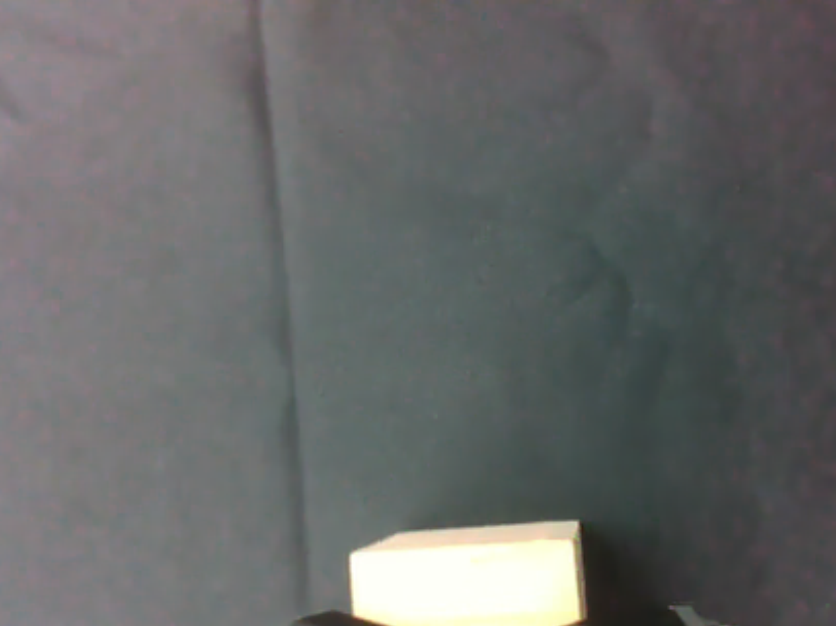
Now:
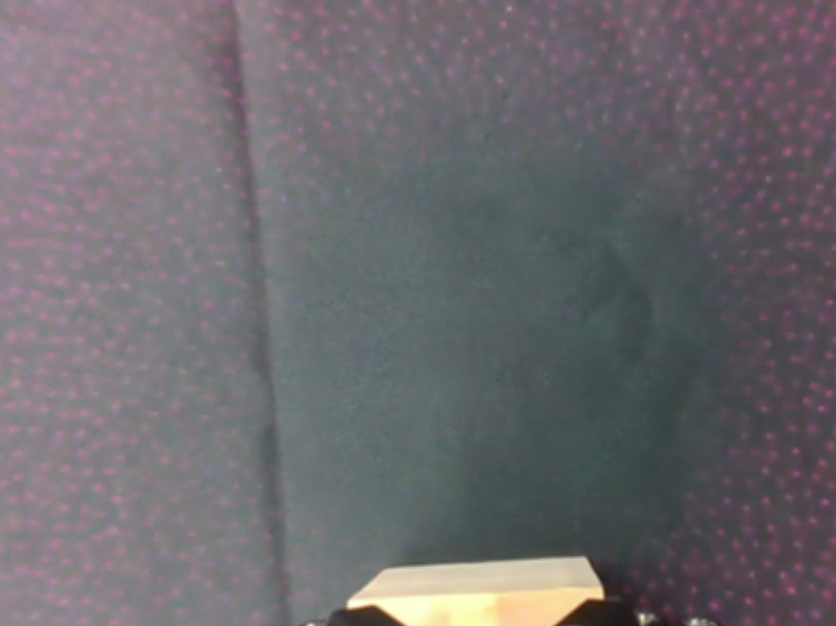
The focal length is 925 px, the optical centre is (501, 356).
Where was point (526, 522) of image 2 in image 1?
[517, 490]
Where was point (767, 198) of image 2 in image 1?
[737, 194]
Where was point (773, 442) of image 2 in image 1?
[744, 418]
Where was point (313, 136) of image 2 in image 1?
[329, 145]
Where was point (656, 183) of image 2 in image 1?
[636, 182]
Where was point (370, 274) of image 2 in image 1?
[378, 267]
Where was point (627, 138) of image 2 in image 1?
[610, 142]
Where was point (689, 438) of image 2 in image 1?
[666, 414]
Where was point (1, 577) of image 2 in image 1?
[56, 535]
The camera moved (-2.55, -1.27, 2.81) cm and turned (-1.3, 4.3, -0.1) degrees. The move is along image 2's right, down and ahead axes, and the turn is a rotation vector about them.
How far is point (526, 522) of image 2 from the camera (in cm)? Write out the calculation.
In image 1: (517, 490)
Lens distortion: small
With the camera's turn undone = (517, 490) rotated by (1.3, -4.3, 0.1) degrees = (447, 469)
Parallax in x = 447 - 526 = -79 px
Pixels from centre = 447 - 501 = -54 px
Depth = (focal length * move right - pixels from centre * move ahead) / parallax = (925 * (-2.55) - (-54) * 2.81) / (-79) = (-2358.75 - (-151.74)) / (-79) = -2207.01 / (-79) = 27.9 cm
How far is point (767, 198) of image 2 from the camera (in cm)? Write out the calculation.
In image 1: (737, 194)
Lens distortion: small
With the camera's turn undone = (737, 194) rotated by (1.3, -4.3, 0.1) degrees = (665, 175)
Parallax in x = 665 - 767 = -102 px
Pixels from centre = 665 - 501 = 164 px
Depth = (focal length * move right - pixels from centre * move ahead) / parallax = (925 * (-2.55) - 164 * 2.81) / (-102) = (-2358.75 - 460.84) / (-102) = -2819.59 / (-102) = 27.6 cm
